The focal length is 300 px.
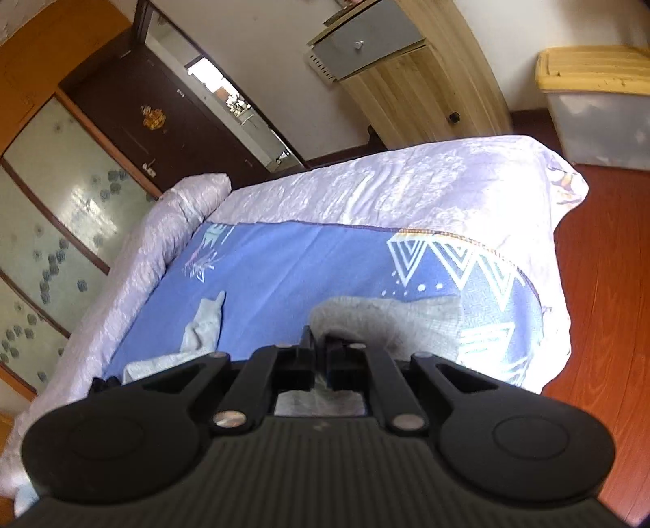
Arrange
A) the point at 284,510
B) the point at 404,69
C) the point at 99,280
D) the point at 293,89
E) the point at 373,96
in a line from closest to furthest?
the point at 284,510
the point at 404,69
the point at 373,96
the point at 293,89
the point at 99,280

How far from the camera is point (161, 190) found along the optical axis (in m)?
1.972

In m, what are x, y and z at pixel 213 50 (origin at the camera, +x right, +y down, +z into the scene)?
(-0.678, -1.356, 1.508)

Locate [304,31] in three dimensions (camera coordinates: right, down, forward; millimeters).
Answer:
(-69, -1058, 1094)

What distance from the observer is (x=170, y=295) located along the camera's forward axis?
633 millimetres

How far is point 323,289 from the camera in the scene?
0.265 meters

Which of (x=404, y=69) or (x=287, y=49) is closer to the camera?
(x=404, y=69)

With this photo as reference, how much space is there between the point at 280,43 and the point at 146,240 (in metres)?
1.171

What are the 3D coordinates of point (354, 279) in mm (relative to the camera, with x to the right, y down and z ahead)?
(28, 13, 242)

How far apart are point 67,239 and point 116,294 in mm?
1469

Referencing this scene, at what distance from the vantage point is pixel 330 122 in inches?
62.32

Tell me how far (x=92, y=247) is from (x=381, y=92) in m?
2.068

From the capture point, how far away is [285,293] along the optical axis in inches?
12.05

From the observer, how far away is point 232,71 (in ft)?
5.300

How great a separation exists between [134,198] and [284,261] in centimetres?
204.7

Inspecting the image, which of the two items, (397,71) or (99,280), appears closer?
(397,71)

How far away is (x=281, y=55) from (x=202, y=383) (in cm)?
166.8

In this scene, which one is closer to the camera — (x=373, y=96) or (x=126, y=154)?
(x=373, y=96)

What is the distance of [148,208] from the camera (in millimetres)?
1933

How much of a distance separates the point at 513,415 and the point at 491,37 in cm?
115.1

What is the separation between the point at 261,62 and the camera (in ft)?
4.679

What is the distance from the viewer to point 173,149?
204.0 centimetres

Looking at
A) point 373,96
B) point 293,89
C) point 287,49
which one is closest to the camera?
point 373,96
